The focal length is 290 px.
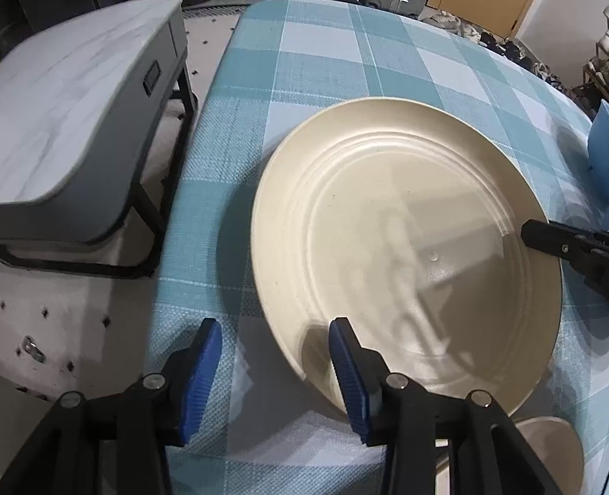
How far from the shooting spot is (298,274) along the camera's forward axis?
13.7 centimetres

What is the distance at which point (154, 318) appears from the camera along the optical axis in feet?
0.41

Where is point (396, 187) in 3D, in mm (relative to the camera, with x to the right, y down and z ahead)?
(56, -36, 169)

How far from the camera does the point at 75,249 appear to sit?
53.9cm

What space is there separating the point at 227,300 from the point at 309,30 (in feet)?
0.89

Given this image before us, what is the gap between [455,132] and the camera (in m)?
0.17

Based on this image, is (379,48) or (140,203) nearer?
(379,48)

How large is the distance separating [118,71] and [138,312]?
45.6cm

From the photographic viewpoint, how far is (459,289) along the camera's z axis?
0.15 m

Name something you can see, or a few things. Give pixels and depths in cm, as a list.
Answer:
- cream plate (411, 238): 15.8 cm
- grey marble-topped side table (53, 123): 26.6 cm

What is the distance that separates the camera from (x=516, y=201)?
0.552 ft

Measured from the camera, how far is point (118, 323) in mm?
506

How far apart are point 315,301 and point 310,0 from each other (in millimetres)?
370

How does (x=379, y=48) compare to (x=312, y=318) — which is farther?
(x=379, y=48)

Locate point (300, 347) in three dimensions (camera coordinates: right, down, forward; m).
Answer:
(-0.001, 0.041, 0.117)

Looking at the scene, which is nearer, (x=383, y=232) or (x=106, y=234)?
(x=383, y=232)

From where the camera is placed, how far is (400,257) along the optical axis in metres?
0.15

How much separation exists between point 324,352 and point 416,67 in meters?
0.27
